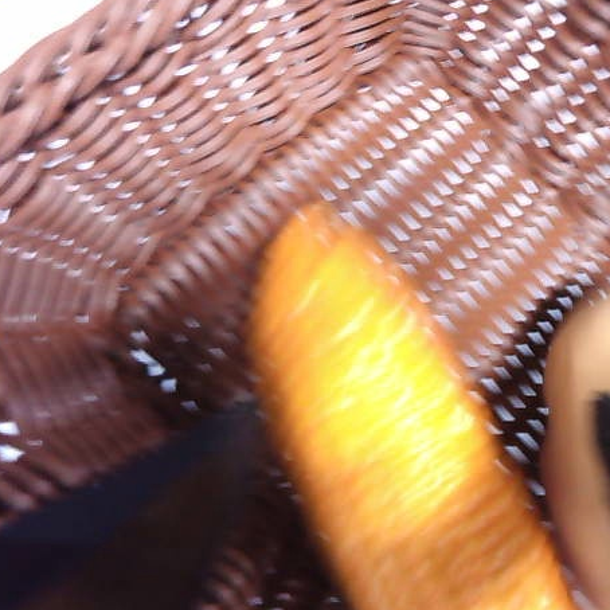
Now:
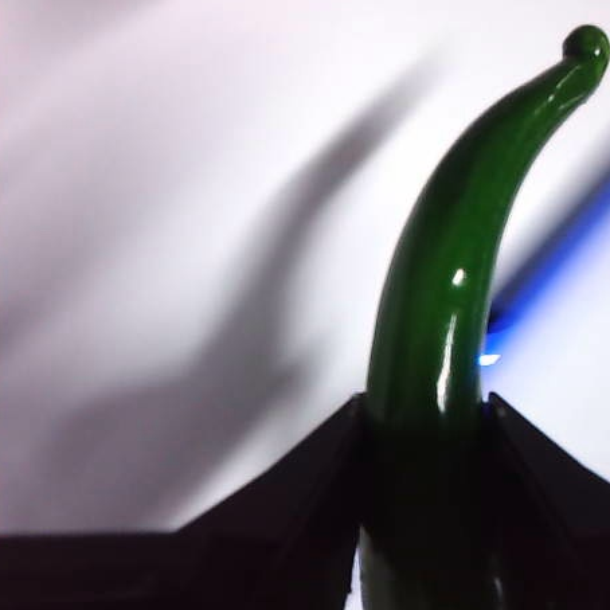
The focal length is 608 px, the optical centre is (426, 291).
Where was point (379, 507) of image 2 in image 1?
moved
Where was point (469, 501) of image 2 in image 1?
moved
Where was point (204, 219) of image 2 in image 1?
out of view
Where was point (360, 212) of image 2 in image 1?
out of view
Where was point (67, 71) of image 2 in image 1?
out of view
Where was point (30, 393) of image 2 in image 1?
out of view
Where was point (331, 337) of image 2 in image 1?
out of view
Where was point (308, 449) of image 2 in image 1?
on the gripper
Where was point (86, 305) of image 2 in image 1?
out of view
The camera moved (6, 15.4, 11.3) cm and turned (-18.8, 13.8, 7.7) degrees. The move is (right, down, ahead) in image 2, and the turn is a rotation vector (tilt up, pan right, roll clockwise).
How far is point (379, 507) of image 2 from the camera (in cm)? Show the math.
In image 1: it moved, so can't triangulate
Estimated depth: about 10.7 cm
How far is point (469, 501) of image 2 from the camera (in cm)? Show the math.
In image 1: it moved, so can't triangulate
Estimated depth: about 10.6 cm
